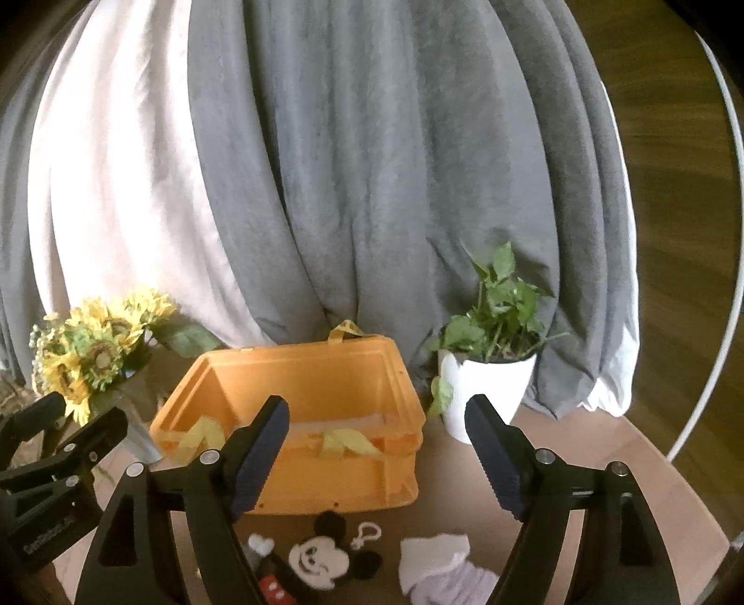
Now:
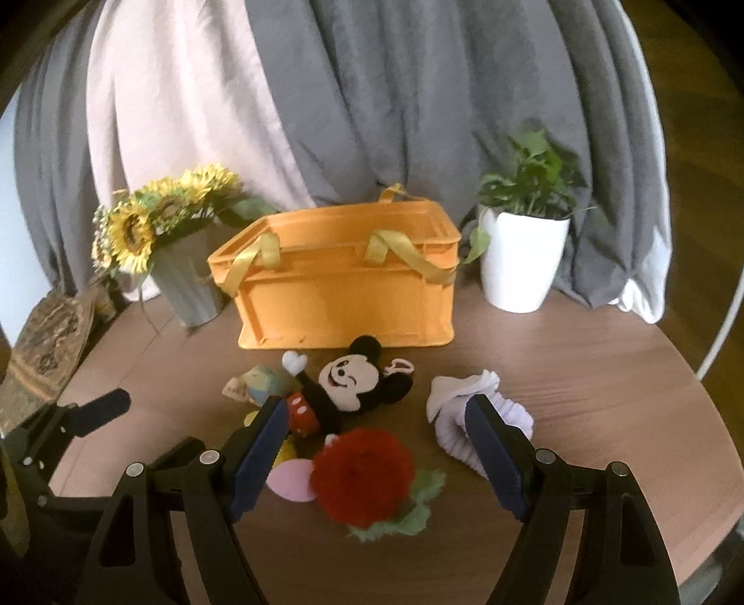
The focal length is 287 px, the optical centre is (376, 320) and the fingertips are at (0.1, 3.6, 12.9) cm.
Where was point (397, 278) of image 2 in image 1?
[357, 462]
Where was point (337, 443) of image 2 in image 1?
out of view
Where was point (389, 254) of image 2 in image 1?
[347, 452]
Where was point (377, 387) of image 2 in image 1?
[348, 570]
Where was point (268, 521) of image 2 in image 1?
out of view
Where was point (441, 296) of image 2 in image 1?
[403, 463]
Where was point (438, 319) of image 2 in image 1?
[402, 481]
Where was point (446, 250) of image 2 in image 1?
[408, 437]
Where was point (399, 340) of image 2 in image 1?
[363, 505]
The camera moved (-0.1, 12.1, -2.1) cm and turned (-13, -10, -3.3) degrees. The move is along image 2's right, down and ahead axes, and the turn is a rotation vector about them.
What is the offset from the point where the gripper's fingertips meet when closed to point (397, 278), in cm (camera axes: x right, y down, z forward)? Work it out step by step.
Match in image 1: (357, 462)
Lens distortion: too large to triangulate
Estimated depth ≈ 30.0 cm
Right of the camera = (x - centre x) × depth / focal length = (397 - 376) × 30.0 / 287 = 2.2 cm
Down from the camera = (y - centre y) × depth / focal length = (278 - 320) × 30.0 / 287 = -4.4 cm
From the fingertips = (right, down, depth) - fingertips = (2.2, -4.4, 30.0) - (0.1, 3.6, 12.9) = (2.1, -8.0, 17.1) cm
Between the fingers? no
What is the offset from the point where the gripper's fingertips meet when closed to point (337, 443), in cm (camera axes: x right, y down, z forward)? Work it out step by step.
Match in image 1: out of view, so can't triangulate
Estimated depth ≈ 19.6 cm
Right of the camera ≈ -2.8 cm
Down from the camera ≈ 9.0 cm
From the fingertips = (right, down, depth) - fingertips = (-2.8, 9.0, 19.6) - (0.1, 3.6, 12.9) = (-2.9, 5.4, 6.7) cm
Between the fingers? no
